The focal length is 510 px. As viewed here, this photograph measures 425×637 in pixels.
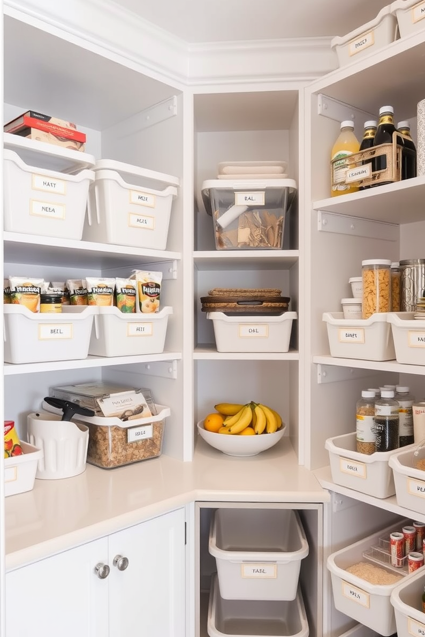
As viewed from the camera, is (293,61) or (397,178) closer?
(397,178)

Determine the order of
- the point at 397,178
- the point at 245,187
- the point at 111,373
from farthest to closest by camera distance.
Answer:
the point at 111,373 → the point at 245,187 → the point at 397,178

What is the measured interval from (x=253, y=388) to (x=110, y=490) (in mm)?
906

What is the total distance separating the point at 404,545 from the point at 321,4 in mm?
1729

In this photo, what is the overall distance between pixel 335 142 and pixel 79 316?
109 cm

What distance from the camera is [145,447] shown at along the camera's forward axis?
75.6 inches

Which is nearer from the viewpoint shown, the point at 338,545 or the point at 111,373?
the point at 338,545

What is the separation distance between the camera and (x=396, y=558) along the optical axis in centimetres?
154

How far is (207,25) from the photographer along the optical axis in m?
1.77

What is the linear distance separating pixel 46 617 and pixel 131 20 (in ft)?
5.92

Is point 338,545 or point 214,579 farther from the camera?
point 214,579

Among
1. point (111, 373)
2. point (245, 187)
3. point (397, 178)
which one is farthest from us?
point (111, 373)

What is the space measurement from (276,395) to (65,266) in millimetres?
1090

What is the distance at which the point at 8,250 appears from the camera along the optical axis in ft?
5.53

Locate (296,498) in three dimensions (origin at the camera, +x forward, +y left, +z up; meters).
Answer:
(1.58, -0.27, -0.57)

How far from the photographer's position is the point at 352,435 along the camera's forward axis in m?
1.77

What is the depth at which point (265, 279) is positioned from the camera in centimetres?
234

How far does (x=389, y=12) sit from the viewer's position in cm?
152

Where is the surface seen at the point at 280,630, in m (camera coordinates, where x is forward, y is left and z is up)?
(1.79, -0.25, -1.14)

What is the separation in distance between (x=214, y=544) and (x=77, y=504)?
0.49 m

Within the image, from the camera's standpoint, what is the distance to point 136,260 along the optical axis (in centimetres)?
203

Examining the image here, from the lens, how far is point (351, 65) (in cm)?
163

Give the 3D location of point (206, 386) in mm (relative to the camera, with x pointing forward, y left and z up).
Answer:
(2335, 28, -316)
